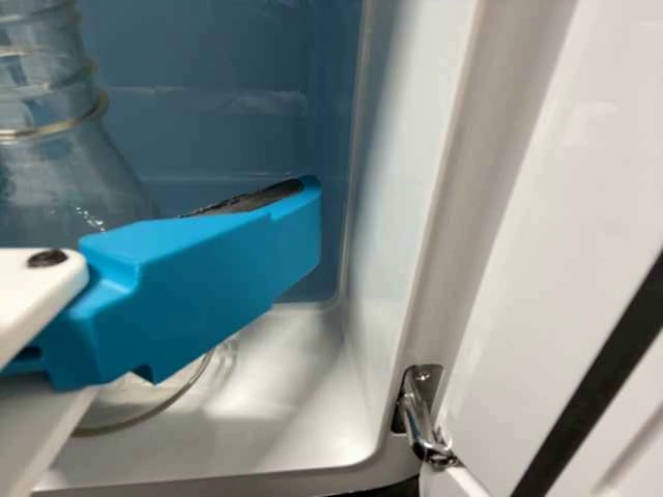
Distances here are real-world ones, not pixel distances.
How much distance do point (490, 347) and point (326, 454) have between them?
86 mm

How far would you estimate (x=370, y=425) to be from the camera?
16.5 centimetres

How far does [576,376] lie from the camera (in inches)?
3.53

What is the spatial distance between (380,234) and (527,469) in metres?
0.08

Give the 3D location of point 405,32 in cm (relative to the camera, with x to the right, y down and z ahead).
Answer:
(2.0, -5.6, 11.7)

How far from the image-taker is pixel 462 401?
0.12 meters

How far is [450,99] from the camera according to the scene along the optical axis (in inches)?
3.66

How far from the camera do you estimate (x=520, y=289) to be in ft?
0.32

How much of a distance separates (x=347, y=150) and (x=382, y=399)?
0.332ft

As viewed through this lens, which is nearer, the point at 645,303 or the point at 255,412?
the point at 645,303

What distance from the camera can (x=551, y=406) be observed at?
0.10 meters

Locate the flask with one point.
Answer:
(52,155)

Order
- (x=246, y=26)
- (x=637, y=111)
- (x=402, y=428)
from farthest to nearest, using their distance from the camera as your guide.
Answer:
(x=246, y=26) > (x=402, y=428) > (x=637, y=111)

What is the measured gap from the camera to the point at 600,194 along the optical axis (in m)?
0.08

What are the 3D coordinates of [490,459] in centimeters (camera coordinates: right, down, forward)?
(4.2, 5.5, 11.8)

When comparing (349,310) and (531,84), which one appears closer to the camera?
(531,84)

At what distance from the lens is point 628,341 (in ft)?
0.26

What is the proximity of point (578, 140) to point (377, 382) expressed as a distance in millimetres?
103
